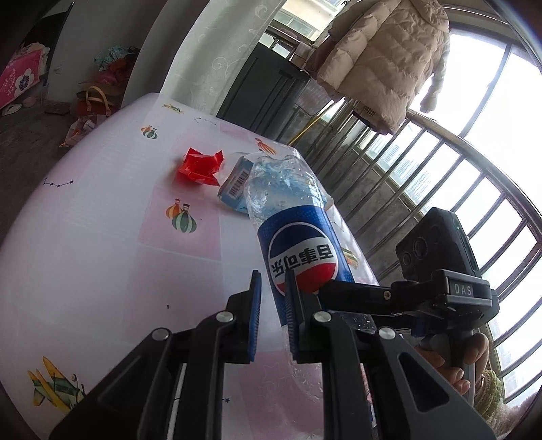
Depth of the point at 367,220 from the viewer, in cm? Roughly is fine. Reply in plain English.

The distance between the camera and the point at 367,220 comes out to 116 centimetres.

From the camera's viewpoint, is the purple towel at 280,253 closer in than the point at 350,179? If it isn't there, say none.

none

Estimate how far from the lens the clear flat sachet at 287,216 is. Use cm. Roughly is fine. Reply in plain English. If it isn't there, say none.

none

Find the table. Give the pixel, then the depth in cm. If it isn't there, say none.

102,237, 16 centimetres

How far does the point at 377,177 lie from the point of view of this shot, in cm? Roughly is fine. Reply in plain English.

From where the picture was taken, the point at 377,177 is about 115 centimetres away.

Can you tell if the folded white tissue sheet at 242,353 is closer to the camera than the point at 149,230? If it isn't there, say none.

none

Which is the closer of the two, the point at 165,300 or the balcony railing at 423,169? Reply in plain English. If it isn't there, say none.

Between the balcony railing at 423,169 and the point at 165,300, the nearer to the camera turns out to be the point at 165,300.

